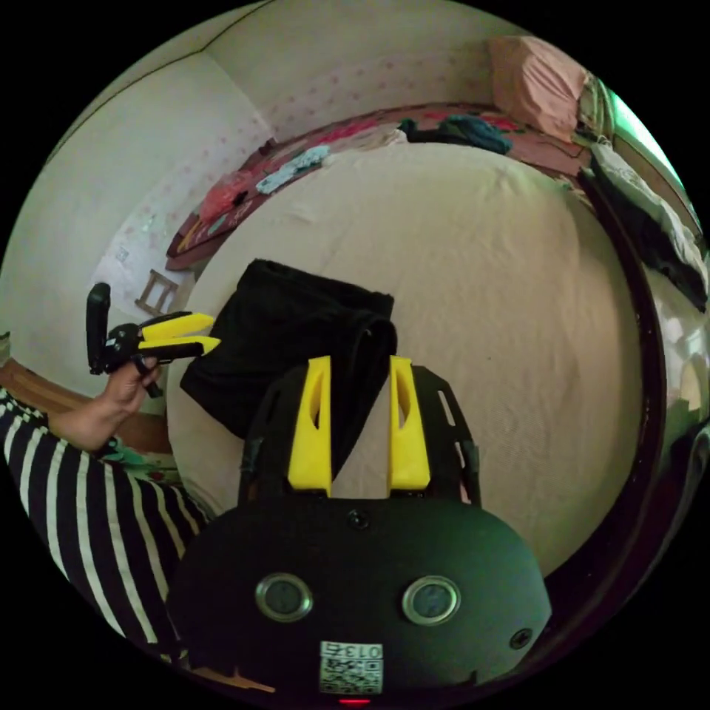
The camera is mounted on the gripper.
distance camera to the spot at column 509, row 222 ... 0.25 meters
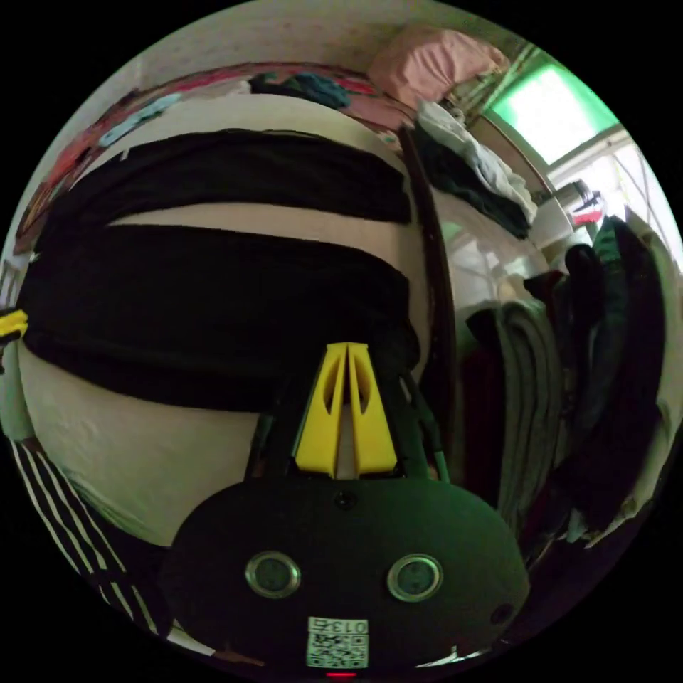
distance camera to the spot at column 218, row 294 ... 0.22 meters
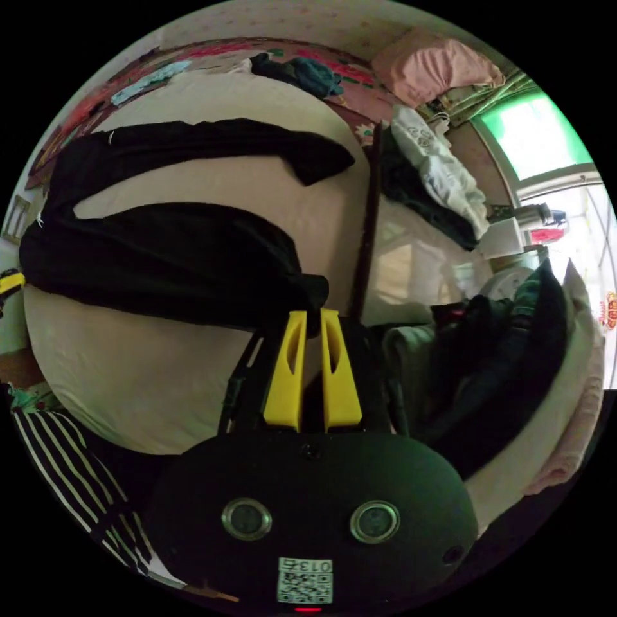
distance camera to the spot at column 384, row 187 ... 0.30 meters
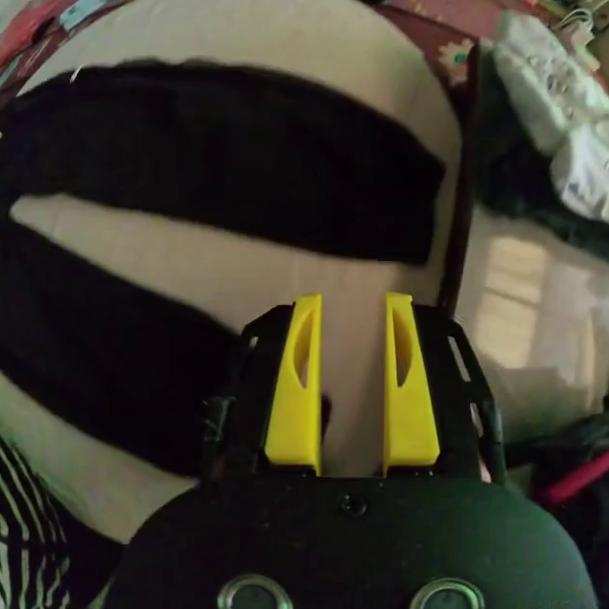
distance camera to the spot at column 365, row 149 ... 0.29 meters
